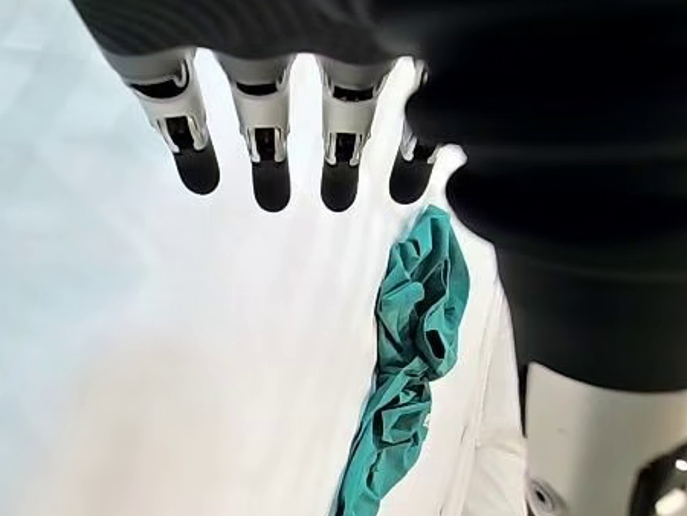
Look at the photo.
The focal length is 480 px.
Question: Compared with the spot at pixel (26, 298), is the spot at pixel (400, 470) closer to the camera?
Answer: No

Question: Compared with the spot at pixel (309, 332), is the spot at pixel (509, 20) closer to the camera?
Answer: Yes

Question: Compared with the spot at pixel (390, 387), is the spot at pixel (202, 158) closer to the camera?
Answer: Yes

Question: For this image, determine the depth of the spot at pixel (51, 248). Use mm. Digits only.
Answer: 217

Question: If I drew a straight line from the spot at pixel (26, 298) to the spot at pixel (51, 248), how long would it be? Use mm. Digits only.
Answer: 25

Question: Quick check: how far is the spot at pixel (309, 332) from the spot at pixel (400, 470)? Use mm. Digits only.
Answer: 257

